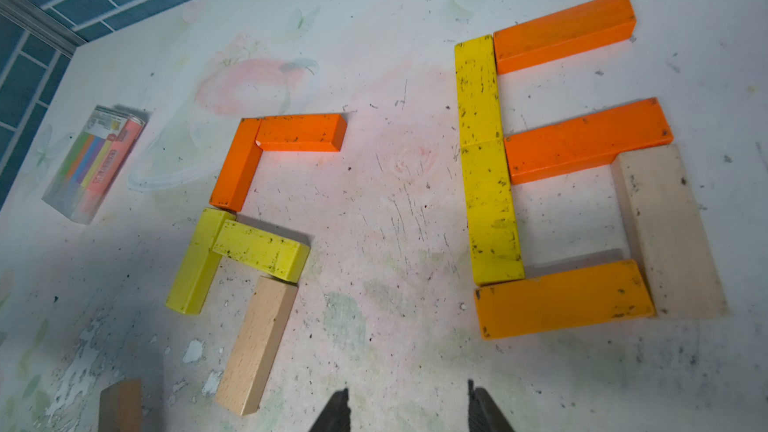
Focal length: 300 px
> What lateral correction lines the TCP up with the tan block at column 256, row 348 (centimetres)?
10.8cm left
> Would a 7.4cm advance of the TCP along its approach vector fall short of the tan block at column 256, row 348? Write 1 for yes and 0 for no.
1
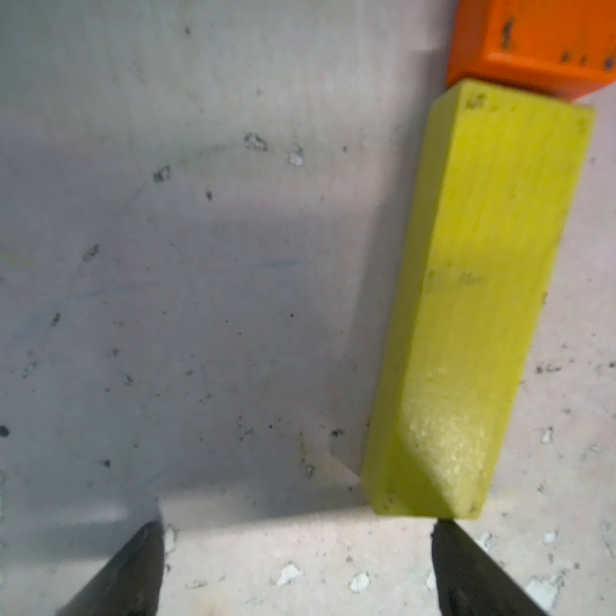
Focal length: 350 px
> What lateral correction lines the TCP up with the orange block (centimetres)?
4.4cm right
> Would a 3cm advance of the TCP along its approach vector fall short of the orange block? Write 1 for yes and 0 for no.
0
